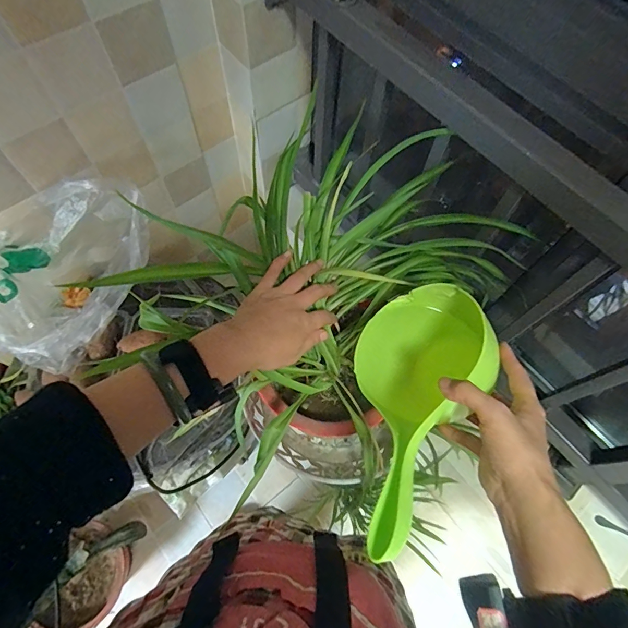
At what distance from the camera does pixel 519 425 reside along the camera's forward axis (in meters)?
0.33

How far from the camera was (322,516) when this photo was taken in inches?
33.32

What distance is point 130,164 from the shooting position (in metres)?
0.77

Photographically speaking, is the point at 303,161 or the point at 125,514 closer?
the point at 303,161

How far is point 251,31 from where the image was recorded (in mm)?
626

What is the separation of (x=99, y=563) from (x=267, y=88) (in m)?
1.25

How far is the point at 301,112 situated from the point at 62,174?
45.7cm

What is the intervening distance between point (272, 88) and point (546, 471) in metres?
0.73

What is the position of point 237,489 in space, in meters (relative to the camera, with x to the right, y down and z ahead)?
(-0.256, 0.583, 1.346)

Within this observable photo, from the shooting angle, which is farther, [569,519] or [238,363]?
[238,363]

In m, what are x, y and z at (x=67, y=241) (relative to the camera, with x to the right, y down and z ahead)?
(-0.464, -0.136, 0.762)

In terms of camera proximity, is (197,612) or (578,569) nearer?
(578,569)

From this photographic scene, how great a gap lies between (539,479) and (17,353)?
0.74m

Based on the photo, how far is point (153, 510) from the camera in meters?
1.28

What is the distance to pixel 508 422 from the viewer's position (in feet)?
1.08

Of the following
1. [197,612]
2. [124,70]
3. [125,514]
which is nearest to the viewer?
[197,612]

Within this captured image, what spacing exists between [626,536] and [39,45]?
1220mm

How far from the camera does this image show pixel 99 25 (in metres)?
0.57

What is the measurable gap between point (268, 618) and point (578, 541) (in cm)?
24.5

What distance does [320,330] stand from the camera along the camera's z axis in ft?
1.56

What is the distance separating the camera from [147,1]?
58.7cm

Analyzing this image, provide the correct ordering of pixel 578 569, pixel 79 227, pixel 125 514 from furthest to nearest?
pixel 125 514, pixel 79 227, pixel 578 569

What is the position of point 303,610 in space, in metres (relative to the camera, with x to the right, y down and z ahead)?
(-0.009, 0.256, 0.350)
